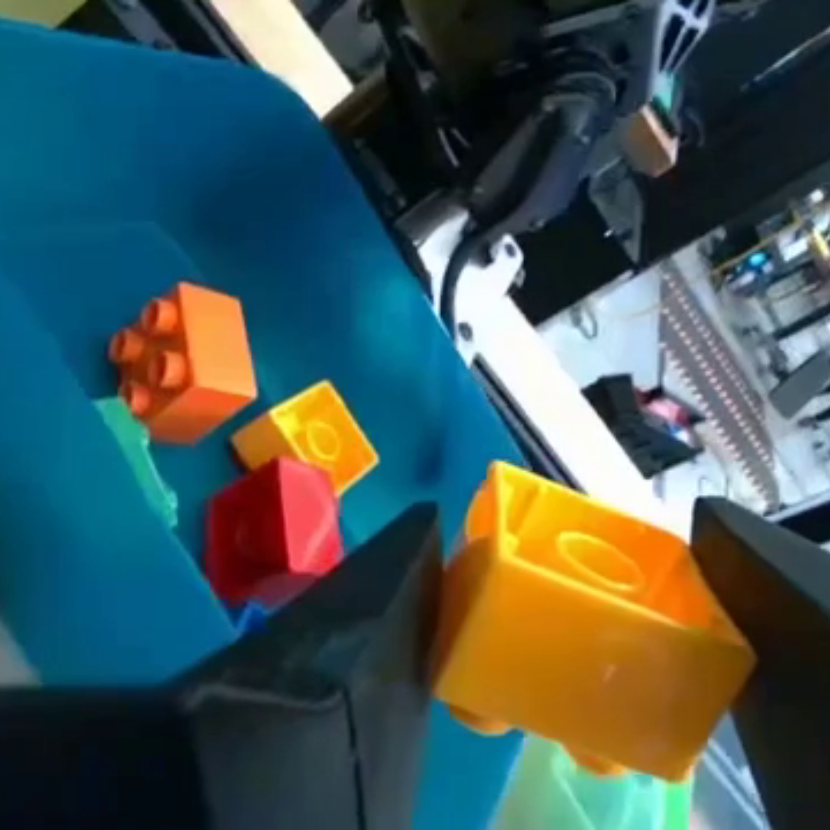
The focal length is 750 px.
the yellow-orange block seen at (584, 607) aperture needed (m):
0.04
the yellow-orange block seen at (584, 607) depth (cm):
8
